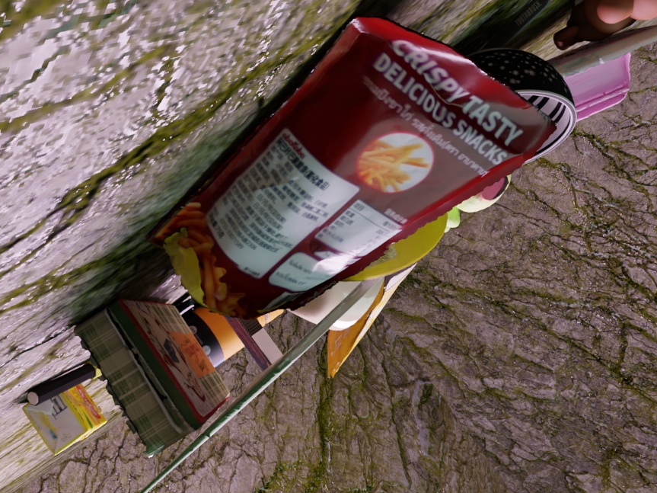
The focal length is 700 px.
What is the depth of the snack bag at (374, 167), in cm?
38.4
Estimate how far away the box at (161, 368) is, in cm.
59.4
